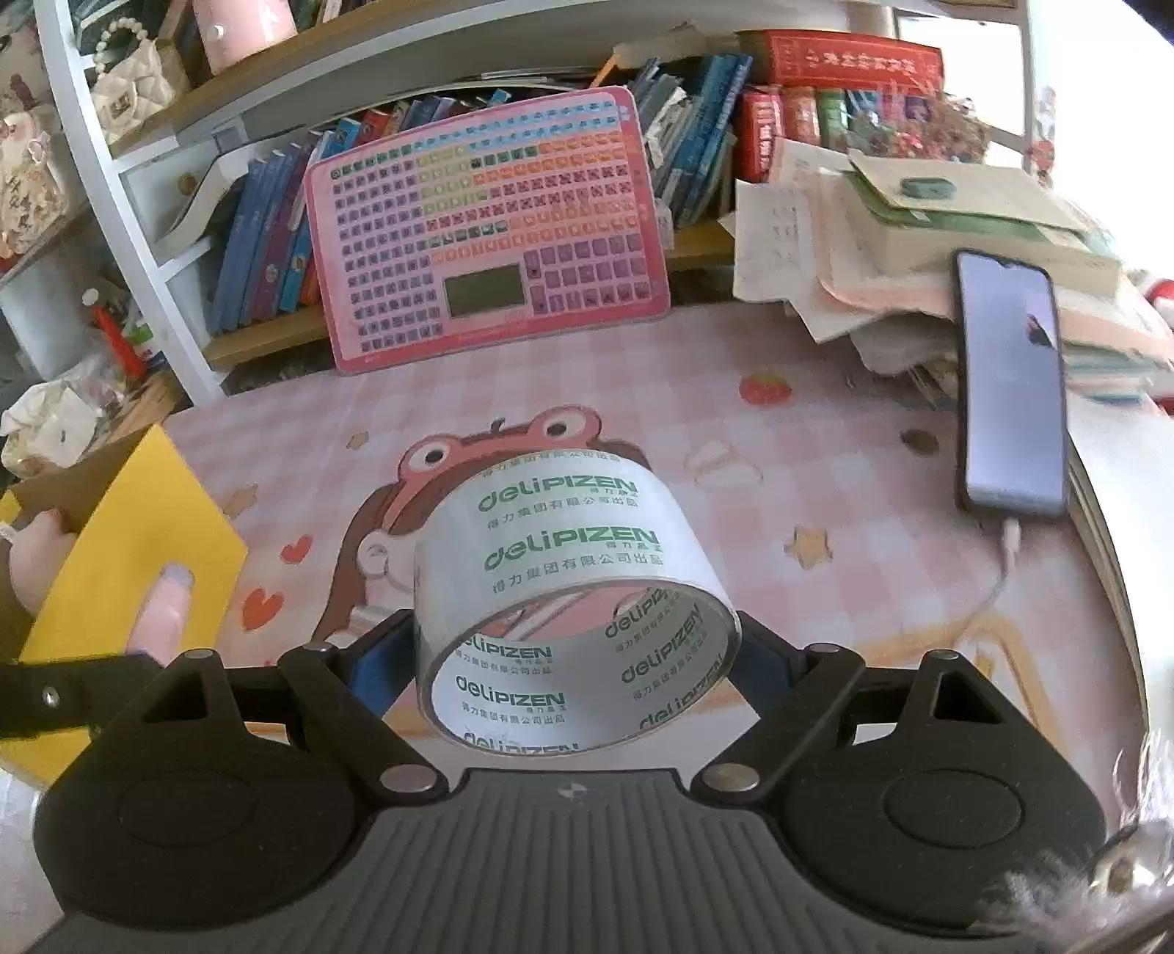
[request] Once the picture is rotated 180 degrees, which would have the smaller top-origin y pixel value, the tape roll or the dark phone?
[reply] the tape roll
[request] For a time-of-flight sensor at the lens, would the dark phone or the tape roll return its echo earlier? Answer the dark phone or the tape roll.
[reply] the tape roll
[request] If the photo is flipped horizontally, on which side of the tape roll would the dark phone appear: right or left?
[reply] left
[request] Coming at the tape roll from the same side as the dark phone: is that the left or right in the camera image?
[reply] right
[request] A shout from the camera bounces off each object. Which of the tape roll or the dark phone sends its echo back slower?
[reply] the dark phone
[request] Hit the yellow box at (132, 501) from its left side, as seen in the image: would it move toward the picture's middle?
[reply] yes
